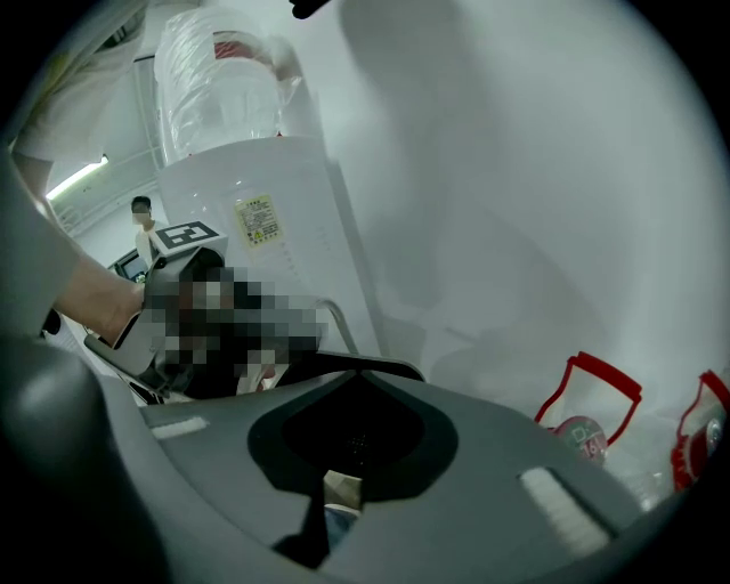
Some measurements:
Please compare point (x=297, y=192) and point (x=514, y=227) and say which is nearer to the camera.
point (x=514, y=227)
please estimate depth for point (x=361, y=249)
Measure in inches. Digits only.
14.7
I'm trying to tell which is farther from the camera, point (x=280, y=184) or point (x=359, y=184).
point (x=359, y=184)
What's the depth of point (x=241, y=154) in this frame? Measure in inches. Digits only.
6.8
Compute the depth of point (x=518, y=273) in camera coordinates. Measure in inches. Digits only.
8.0
